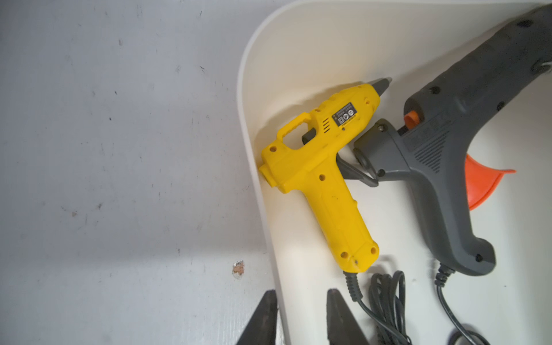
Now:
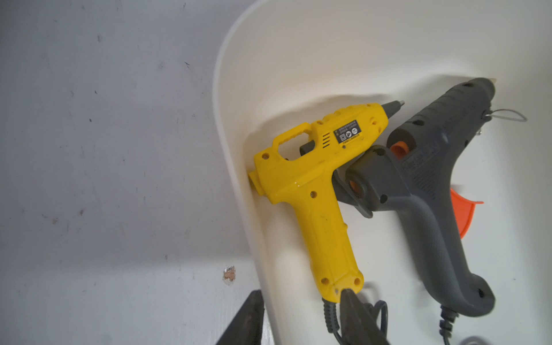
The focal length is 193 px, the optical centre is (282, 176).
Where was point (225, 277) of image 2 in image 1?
[234, 271]
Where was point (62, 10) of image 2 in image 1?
[86, 14]
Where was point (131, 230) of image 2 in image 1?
[146, 224]
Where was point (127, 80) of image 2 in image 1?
[145, 82]
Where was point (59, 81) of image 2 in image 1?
[82, 81]
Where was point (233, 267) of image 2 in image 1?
[242, 261]
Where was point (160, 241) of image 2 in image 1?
[173, 235]
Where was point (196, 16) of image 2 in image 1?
[211, 23]
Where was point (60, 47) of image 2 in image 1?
[83, 49]
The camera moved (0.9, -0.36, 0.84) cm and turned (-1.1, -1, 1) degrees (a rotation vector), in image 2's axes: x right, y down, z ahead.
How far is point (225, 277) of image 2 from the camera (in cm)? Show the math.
Match in image 1: (234, 271)
Lens distortion: small, but non-square pixels can throw off triangulation
Depth by eye ≈ 14.3 cm
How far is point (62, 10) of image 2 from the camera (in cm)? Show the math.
Match in image 1: (86, 14)
Lens distortion: small, but non-square pixels can throw off triangulation
Depth by eye ≈ 14.0 cm
